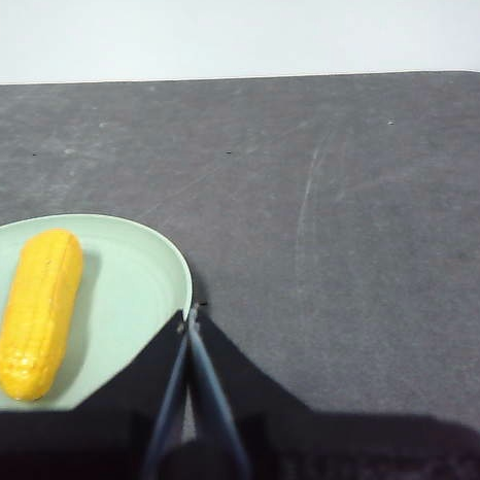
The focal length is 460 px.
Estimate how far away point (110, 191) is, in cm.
45.3
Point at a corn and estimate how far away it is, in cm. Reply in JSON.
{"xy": [39, 310], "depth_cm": 26.0}
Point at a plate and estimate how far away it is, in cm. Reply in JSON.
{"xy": [141, 275], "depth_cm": 32.9}
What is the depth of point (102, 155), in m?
0.526
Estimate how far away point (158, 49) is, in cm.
73.6
